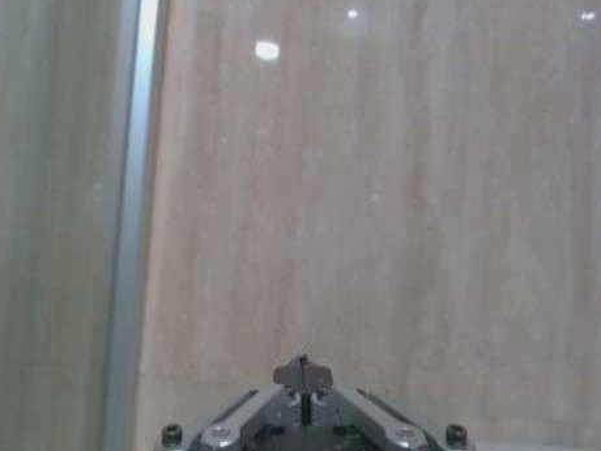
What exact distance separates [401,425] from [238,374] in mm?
445

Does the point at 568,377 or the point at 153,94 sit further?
the point at 568,377

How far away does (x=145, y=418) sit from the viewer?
0.535 metres

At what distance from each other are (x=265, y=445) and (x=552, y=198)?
0.614m

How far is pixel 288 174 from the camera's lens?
579mm

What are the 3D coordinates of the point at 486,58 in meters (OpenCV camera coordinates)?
(0.266, -0.180, 0.622)

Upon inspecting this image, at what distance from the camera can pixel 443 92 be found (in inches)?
24.05

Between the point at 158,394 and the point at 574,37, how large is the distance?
70.1cm

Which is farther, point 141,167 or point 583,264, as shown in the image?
point 583,264

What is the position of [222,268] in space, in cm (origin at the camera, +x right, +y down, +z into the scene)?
(-10.4, 4.3, 55.9)

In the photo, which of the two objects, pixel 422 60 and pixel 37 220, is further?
pixel 422 60

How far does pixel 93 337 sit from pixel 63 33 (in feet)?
0.962

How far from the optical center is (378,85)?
0.601 metres

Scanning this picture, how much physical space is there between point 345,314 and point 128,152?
1.061 ft

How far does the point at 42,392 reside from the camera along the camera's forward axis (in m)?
0.486

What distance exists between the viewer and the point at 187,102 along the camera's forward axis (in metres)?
0.574

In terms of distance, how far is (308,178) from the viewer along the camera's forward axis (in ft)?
1.906

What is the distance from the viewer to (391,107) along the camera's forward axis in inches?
23.66

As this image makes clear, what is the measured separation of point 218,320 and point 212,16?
313 mm

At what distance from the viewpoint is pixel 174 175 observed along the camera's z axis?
563 mm

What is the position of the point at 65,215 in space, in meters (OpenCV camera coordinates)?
(-0.292, -0.010, 0.516)
